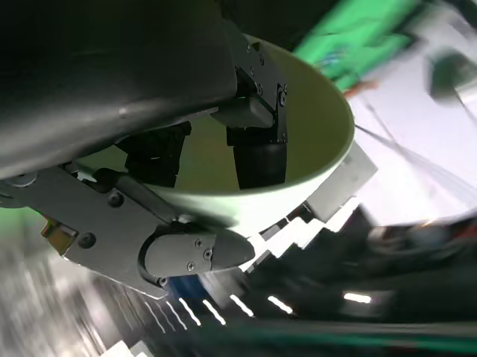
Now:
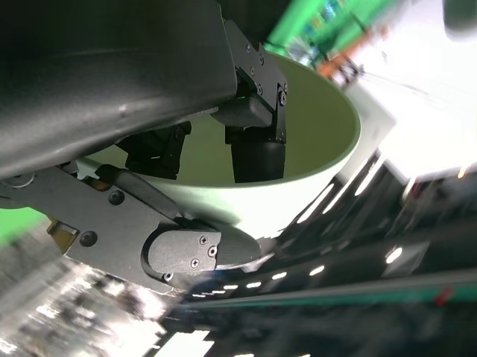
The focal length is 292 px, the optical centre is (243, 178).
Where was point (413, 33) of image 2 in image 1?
[397, 91]
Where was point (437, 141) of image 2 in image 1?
[410, 193]
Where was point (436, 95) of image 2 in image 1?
[413, 150]
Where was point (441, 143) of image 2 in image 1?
[414, 195]
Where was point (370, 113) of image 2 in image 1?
[353, 159]
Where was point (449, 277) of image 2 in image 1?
[410, 325]
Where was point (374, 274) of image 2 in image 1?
[339, 315]
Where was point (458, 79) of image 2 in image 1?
[434, 139]
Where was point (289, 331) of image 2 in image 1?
out of view
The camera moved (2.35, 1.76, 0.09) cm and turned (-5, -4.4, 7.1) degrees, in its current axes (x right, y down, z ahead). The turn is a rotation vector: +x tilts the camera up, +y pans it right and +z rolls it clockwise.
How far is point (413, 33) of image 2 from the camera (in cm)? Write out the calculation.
Same point in image 1: (397, 91)
Lens distortion: small
Corrected for the turn = (397, 91) rotated by (5, 4.4, -7.1) degrees = (418, 36)
Disparity in x = 418 - 413 = 5 px, too small to triangulate
Estimated depth ≈ 141.0 cm
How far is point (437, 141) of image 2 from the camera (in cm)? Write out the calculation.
Same point in image 1: (410, 193)
Lens distortion: small
Corrected for the turn = (410, 193) rotated by (5, 4.4, -7.1) degrees = (441, 144)
Disparity in x = 441 - 437 = 4 px, too small to triangulate
Estimated depth ≈ 172.2 cm
